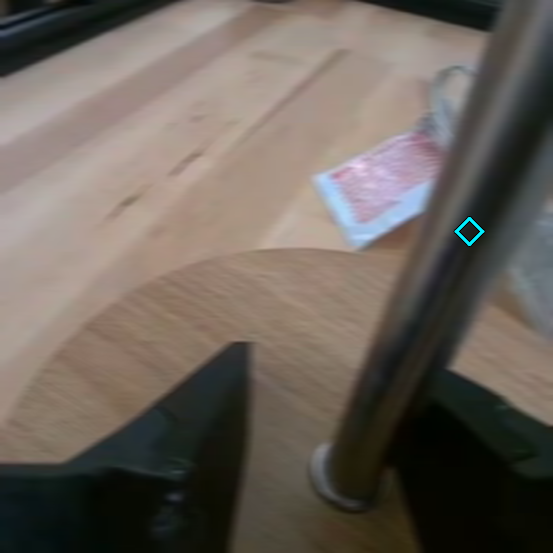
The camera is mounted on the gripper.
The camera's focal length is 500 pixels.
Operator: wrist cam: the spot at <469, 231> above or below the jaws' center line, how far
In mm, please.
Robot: Up by 42 mm.
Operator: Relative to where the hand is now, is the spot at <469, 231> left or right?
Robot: Right.
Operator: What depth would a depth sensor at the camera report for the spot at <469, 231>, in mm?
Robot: Approx. 54 mm.
